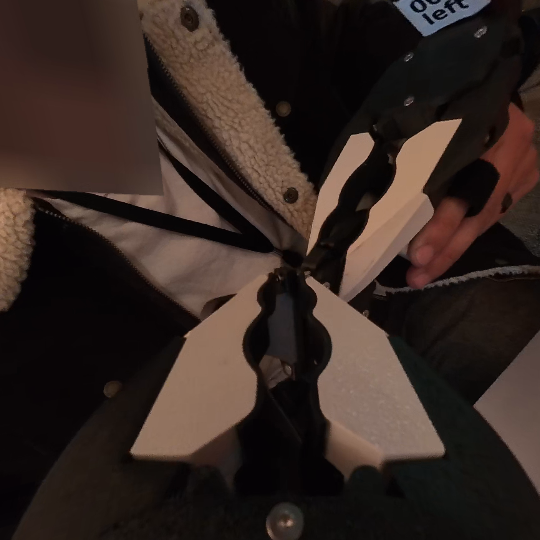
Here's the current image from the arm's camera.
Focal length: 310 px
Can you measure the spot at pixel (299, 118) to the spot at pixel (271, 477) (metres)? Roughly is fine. 0.40 m
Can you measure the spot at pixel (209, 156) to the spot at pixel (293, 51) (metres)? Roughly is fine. 0.13 m
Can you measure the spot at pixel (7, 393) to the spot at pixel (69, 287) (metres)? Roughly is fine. 0.09 m
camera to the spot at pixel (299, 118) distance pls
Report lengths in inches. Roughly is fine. 12 in
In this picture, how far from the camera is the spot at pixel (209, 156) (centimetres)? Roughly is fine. 29 cm
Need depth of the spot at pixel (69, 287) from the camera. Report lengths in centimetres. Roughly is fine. 28 cm
